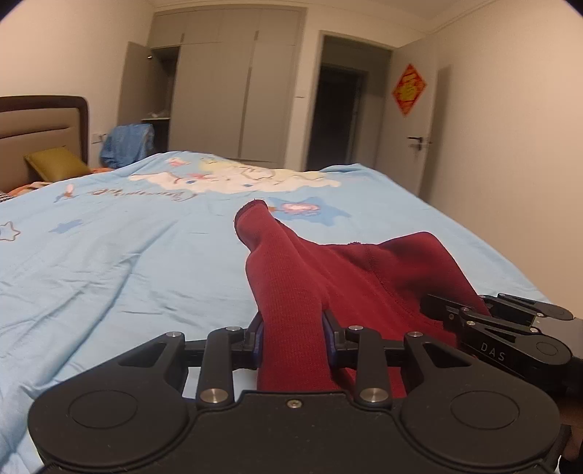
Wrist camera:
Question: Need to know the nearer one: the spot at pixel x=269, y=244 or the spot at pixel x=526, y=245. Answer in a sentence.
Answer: The nearer to the camera, of the spot at pixel x=269, y=244 and the spot at pixel x=526, y=245, is the spot at pixel x=269, y=244.

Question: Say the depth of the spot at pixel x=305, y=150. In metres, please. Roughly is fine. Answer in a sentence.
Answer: The estimated depth of the spot at pixel x=305, y=150 from the camera is 2.9 meters.

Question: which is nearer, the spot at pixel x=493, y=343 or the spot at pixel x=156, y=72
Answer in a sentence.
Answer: Between the spot at pixel x=156, y=72 and the spot at pixel x=493, y=343, the nearer to the camera turns out to be the spot at pixel x=493, y=343.

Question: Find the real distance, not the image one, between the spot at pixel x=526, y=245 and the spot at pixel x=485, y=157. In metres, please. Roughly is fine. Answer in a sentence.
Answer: The 3D distance between the spot at pixel x=526, y=245 and the spot at pixel x=485, y=157 comes to 0.8 meters.

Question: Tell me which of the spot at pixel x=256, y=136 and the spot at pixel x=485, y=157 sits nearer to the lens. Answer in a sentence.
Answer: From the camera's viewpoint, the closer of the spot at pixel x=256, y=136 and the spot at pixel x=485, y=157 is the spot at pixel x=485, y=157.

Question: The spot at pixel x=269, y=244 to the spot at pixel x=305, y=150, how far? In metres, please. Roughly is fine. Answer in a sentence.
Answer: The distance from the spot at pixel x=269, y=244 to the spot at pixel x=305, y=150 is 3.0 meters.

